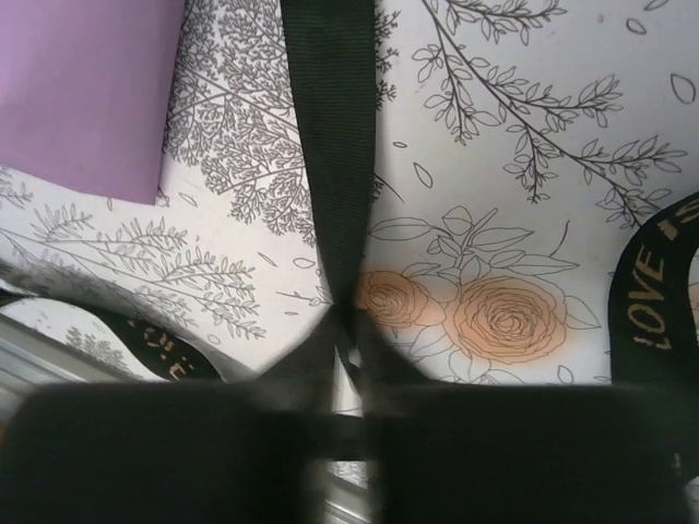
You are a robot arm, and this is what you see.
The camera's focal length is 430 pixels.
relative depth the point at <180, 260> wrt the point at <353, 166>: 5 cm
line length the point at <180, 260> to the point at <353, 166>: 9 cm
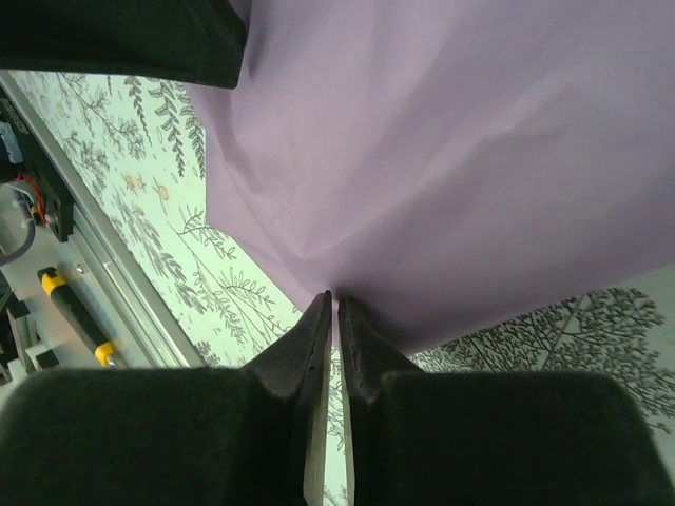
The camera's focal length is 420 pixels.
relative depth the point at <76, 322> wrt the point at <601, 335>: 32 cm
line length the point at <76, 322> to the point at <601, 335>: 47 cm
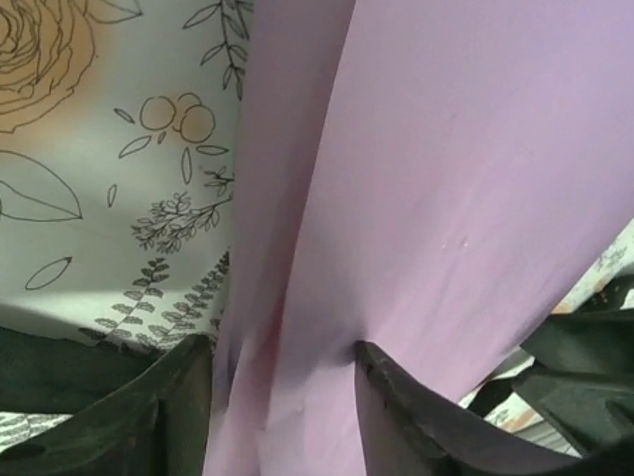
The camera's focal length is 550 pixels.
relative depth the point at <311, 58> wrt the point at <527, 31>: -3 cm
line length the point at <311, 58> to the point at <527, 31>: 7 cm
